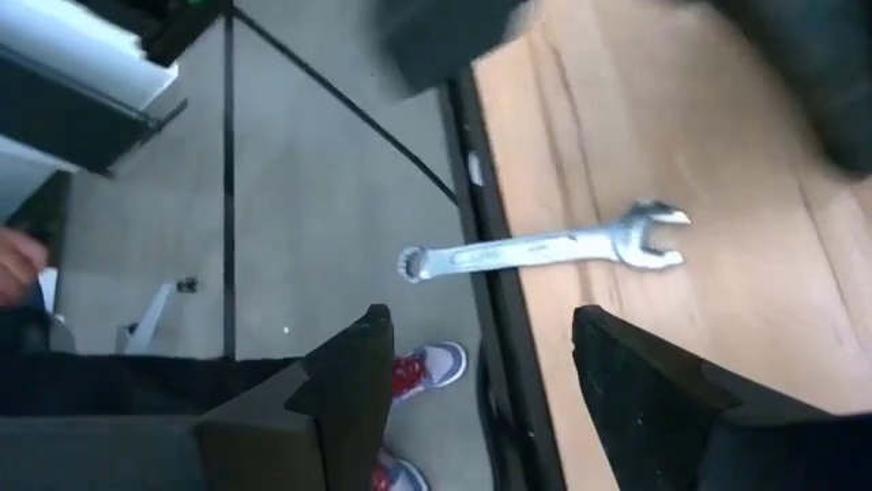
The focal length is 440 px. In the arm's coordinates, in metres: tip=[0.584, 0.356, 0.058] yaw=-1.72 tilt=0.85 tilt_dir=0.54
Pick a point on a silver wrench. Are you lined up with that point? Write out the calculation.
Silver wrench: pixel (545, 251)
Where the gripper would land if lowered straight down: (567, 335)
Gap right in the image ≈ -0.005 m
Gap up in the image ≈ 0.030 m
Image right, in the arm's axes = (cos(yaw), sin(yaw)) = (cos(-1.72), sin(-1.72)) = (-0.149, -0.989)
Image up, in the arm's axes = (-sin(yaw), cos(yaw)) = (0.989, -0.149)
Move = gap right × image right + gap up × image up = -0.005 × (-0.149, -0.989) + 0.030 × (0.989, -0.149) = (0.030, 0.000) m
Target = tip + move = (0.584, 0.356) + (0.030, 0.000) = (0.614, 0.356) m
Length of the move = √(0.030² + 0.000²) = 0.030 m
Lined up (within 0.02 m)? 0.030 ≥ 0.02, so no
